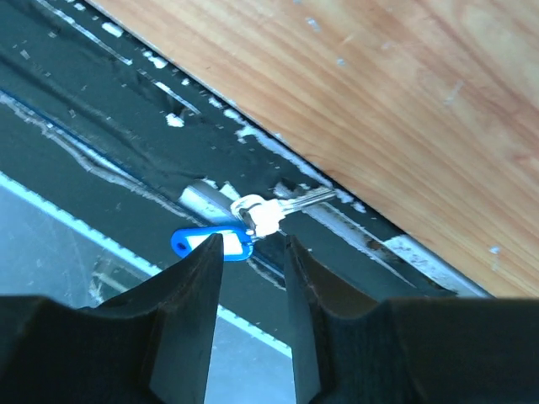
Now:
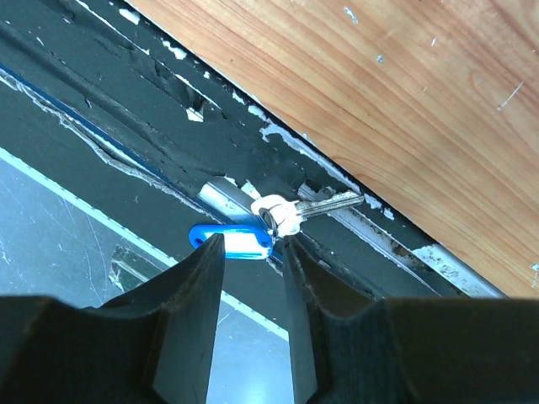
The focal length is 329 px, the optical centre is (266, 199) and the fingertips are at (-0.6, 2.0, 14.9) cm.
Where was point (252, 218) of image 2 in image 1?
[232, 219]
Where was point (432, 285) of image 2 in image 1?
[406, 276]
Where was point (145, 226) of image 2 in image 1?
[127, 235]
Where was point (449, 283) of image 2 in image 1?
[420, 272]
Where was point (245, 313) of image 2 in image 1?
[228, 320]
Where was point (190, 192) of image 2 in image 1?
[171, 196]
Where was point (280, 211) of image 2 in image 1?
[259, 211]
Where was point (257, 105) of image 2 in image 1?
[232, 109]
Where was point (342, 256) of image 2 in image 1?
[319, 252]
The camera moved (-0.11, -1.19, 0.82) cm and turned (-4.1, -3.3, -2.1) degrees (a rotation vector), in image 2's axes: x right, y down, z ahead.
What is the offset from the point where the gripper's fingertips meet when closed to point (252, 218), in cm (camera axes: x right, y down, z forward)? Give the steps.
Match in image 1: (232, 219)
Lens distortion: small
Without the rotation = (232, 219) rotated by (4.1, 3.3, 2.1) degrees = (251, 194)
Disparity in y = 194 − 218 = -24 px
Pixels from centre = 194 − 199 = -5 px
Depth = (focal length × move down − pixels from centre × move ahead) ÷ disparity = (329 × (-1.19) − (-5) × 0.82) ÷ (-24) = (-391.51 − (-4.1)) ÷ (-24) = -387.41 ÷ (-24) = 16.1 cm
Right of the camera = (x − centre x) × depth ÷ focal length = (252 − 266) × 16.1 ÷ 329 = -0.7 cm
Down from the camera = (y − centre y) × depth ÷ focal length = (218 − 199) × 16.1 ÷ 329 = 0.9 cm
Offset = (right, down, depth) − fingertips = (-0.7, 0.9, 16.1) − (-0.6, 2.0, 14.9) = (-0.1, -1.1, 1.2) cm
Between the fingers? no
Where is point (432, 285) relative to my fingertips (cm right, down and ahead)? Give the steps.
Match in image 1: (406, 276)
Lens distortion: small
Without the rotation = (406, 276) rotated by (4.1, 3.3, 2.1) degrees = (424, 259)
Disparity in y = 259 − 285 = -26 px
Pixels from centre = 259 − 199 = 60 px
Depth = (focal length × move down − pixels from centre × move ahead) ÷ disparity = (329 × (-1.19) − 60 × 0.82) ÷ (-26) = (-391.51 − 49.2) ÷ (-26) = -440.71 ÷ (-26) = 17.0 cm
Right of the camera = (x − centre x) × depth ÷ focal length = (432 − 266) × 17.0 ÷ 329 = 8.6 cm
Down from the camera = (y − centre y) × depth ÷ focal length = (285 − 199) × 17.0 ÷ 329 = 4.4 cm
Offset = (right, down, depth) − fingertips = (8.6, 4.4, 17.0) − (-0.6, 2.0, 14.9) = (9.2, 2.4, 2.1) cm
Between the fingers? no
